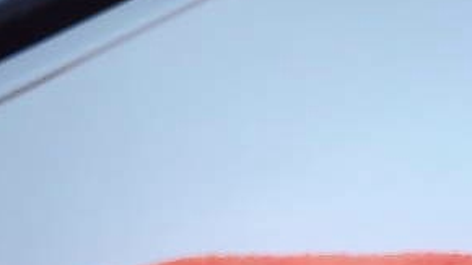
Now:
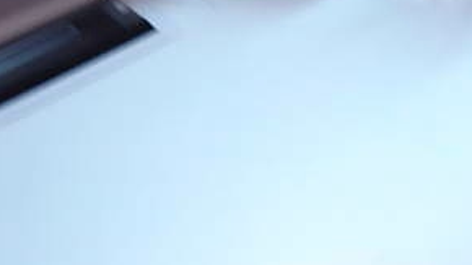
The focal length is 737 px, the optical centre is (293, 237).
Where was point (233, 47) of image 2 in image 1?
out of view
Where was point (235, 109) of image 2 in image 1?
out of view
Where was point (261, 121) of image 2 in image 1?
out of view
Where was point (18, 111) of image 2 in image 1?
out of view
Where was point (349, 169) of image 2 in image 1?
out of view
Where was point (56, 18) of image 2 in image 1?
out of view
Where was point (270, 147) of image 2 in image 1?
out of view
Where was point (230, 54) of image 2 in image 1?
out of view
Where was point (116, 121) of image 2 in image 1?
out of view
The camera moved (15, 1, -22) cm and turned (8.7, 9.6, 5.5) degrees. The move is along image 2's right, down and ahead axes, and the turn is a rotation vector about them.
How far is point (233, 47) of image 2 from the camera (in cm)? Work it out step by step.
Match in image 1: out of view, so can't triangulate
Depth ≈ 49.2 cm
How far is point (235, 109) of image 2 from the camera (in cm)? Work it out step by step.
Match in image 1: out of view, so can't triangulate
Depth ≈ 45.5 cm
